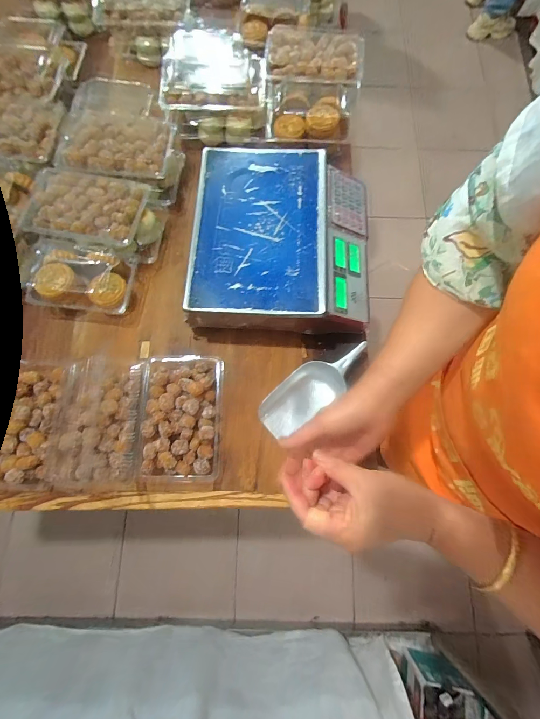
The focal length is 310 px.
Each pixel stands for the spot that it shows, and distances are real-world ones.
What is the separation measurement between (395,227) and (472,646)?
5.155ft

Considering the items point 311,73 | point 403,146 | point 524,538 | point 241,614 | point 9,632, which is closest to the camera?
point 524,538

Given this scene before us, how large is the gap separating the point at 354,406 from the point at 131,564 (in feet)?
4.396

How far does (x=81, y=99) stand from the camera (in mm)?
677

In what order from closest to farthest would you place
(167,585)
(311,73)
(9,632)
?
(311,73)
(9,632)
(167,585)

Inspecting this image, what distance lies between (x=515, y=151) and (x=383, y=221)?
1.289 m

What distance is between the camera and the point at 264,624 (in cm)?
103.7

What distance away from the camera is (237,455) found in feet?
1.796

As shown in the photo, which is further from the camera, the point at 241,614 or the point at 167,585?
the point at 167,585

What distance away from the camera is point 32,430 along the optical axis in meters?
0.512

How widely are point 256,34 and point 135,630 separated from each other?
1.621 m

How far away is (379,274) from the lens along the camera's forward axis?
1328mm

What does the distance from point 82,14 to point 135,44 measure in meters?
0.144

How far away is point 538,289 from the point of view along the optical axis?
7.34 inches

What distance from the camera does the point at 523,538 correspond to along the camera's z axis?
0.872ft

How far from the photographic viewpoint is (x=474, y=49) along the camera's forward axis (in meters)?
1.544

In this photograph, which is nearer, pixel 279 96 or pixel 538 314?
pixel 538 314

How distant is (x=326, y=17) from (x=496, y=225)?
873mm

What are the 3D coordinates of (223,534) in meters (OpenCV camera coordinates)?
(-0.160, 0.611, 1.096)

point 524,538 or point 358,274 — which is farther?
point 358,274

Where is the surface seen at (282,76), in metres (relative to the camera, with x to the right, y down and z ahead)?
(0.025, -0.588, 0.653)

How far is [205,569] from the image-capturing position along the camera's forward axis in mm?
1235

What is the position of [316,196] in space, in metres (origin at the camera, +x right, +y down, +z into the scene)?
(0.082, -0.292, 0.561)
